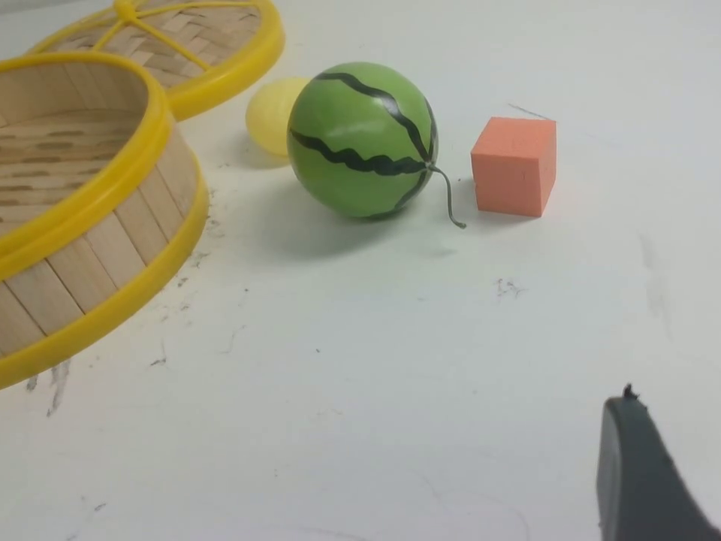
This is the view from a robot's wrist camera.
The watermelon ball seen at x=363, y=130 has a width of 2.9 inches.
